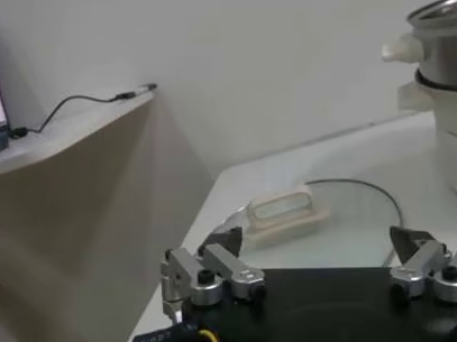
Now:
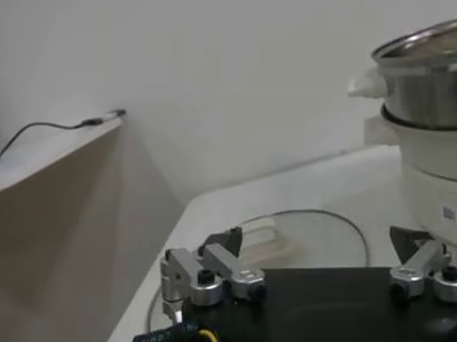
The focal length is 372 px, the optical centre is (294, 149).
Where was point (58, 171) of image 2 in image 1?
[95, 144]
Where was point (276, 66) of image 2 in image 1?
[305, 37]
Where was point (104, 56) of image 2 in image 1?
[135, 30]
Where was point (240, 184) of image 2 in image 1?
[269, 156]
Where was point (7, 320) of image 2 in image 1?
[53, 284]
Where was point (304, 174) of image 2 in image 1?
[333, 145]
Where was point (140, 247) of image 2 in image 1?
[174, 217]
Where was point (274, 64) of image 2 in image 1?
[302, 35]
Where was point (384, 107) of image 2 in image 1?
[418, 71]
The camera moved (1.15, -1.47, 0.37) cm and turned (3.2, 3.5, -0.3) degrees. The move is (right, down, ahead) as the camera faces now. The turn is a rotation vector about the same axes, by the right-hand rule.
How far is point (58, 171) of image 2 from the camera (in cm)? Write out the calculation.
Same point in image 1: (95, 144)
Lens distortion: small
Corrected for the turn = (95, 144) rotated by (-3.2, -3.5, 0.3) degrees = (65, 164)
Parallax in x = 65 - 58 = 7 px, too small to triangulate
Depth by eye ≈ 78.1 cm
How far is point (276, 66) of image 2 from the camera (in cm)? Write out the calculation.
Same point in image 1: (305, 37)
Lens distortion: small
Corrected for the turn = (305, 37) rotated by (-3.2, -3.5, 0.3) degrees = (283, 59)
Parallax in x = 283 - 276 = 7 px, too small to triangulate
Depth by eye ≈ 72.5 cm
